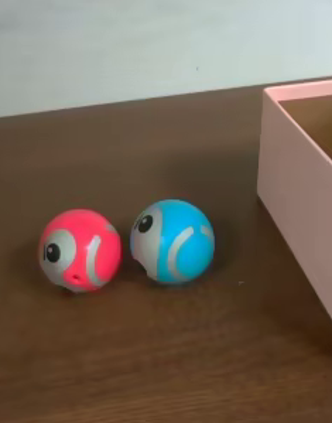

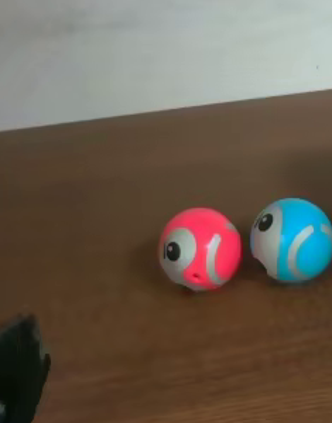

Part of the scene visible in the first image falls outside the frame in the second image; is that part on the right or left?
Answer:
right
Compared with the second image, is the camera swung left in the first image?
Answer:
no
